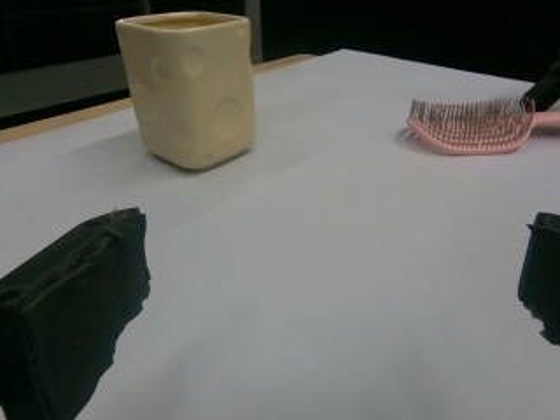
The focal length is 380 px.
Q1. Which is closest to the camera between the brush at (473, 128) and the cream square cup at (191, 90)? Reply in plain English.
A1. Looks like the cream square cup.

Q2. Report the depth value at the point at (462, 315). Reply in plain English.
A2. Roughly 192 millimetres from the viewpoint.

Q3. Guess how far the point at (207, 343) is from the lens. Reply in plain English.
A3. Around 182 millimetres.

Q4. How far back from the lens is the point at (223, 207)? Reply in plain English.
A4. 279 millimetres from the camera.

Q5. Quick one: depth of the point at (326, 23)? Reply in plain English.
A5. Looks like 1365 millimetres.

